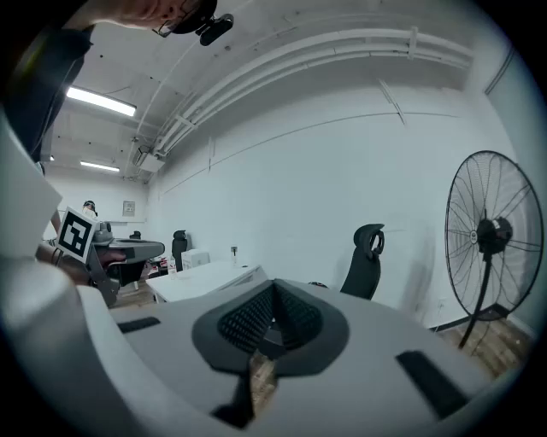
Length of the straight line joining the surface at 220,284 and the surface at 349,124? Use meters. approximately 1.76 meters
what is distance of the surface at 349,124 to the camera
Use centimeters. approximately 94 centimeters
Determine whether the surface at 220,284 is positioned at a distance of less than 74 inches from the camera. yes
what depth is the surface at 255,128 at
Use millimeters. approximately 1442 millimeters
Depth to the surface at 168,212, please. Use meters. approximately 2.51 meters
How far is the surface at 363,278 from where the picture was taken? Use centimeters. approximately 47 centimeters
